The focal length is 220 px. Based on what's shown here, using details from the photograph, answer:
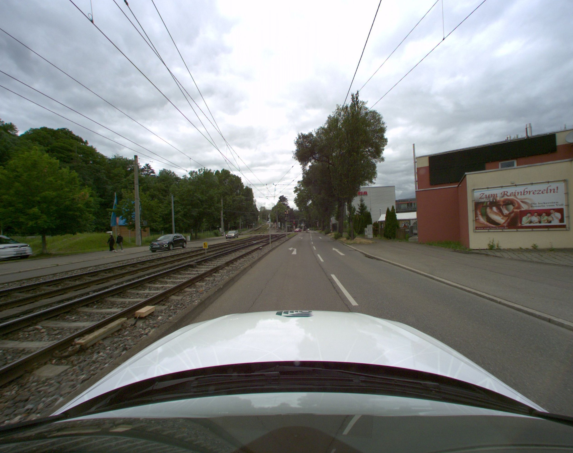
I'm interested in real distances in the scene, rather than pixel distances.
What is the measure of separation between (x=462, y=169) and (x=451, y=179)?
0.95 m

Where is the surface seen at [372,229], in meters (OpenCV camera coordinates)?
(10.33, 0.38, 26.22)

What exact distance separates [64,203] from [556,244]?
3097 centimetres

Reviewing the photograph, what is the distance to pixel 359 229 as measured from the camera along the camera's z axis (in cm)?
3496

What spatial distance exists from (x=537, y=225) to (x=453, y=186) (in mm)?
5753

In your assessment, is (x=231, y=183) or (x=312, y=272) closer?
(x=312, y=272)

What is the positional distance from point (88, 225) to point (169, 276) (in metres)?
19.1

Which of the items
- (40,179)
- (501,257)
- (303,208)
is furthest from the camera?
(303,208)

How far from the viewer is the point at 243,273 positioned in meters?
7.34

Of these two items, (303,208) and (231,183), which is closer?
(303,208)

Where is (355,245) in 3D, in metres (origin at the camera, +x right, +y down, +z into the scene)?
(5.92, 1.58, 18.81)

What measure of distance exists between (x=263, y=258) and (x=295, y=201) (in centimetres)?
5901

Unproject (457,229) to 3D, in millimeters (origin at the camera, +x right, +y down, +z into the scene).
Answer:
(11757, 230, 14920)

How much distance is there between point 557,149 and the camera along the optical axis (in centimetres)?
1388

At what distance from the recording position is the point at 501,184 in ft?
34.6

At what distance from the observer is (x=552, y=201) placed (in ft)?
31.5

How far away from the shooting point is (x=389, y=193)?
63.3 metres

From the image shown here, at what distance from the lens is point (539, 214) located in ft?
32.2

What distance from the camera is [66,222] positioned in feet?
60.3

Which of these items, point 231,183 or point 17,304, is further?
point 231,183

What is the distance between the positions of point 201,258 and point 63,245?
80.9ft

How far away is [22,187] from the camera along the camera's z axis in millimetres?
16319

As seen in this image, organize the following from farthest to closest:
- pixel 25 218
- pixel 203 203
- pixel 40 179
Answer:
pixel 203 203
pixel 40 179
pixel 25 218
